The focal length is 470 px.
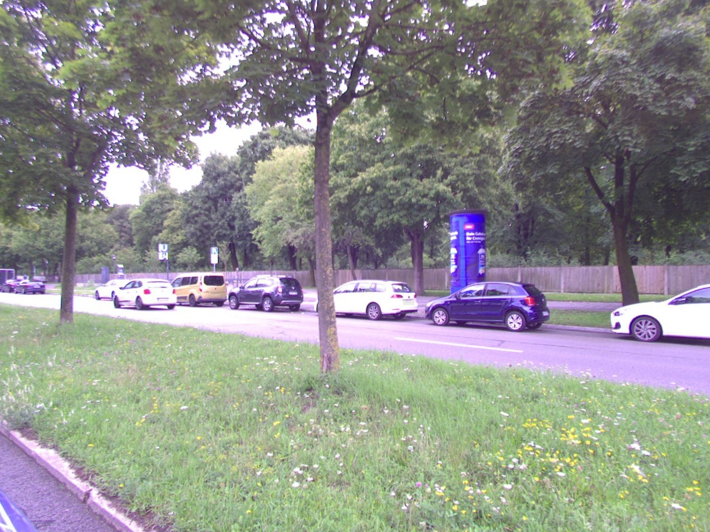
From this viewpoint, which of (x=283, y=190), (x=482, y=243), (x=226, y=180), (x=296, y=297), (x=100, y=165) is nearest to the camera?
(x=100, y=165)

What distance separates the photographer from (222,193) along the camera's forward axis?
207 ft

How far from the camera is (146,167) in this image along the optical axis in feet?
36.5

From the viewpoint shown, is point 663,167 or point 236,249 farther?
point 236,249

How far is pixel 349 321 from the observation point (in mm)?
17434

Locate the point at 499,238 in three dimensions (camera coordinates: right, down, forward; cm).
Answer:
(1183, -220, 3766)

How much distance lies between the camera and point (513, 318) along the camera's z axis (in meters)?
13.5

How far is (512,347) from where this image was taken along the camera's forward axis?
978 centimetres

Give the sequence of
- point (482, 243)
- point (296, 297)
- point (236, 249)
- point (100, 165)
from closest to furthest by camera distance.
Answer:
point (100, 165) → point (482, 243) → point (296, 297) → point (236, 249)

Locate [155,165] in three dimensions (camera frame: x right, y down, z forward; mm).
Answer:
(-5199, -2558, 12182)

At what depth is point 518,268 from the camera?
34817 mm

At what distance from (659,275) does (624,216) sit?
17.7 metres

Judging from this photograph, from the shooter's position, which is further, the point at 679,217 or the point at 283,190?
the point at 283,190

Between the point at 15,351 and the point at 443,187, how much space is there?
55.5 feet

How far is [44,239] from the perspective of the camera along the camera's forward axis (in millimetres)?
61759

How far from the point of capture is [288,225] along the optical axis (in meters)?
38.8

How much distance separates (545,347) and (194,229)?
5939 centimetres

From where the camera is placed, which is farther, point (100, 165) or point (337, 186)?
point (337, 186)

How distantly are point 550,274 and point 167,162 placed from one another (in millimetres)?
28530

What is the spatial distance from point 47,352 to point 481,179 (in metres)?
20.5

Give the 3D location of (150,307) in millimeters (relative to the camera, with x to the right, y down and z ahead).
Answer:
(-8896, 1743, 20421)

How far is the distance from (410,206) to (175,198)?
66383 mm

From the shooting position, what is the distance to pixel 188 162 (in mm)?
12110
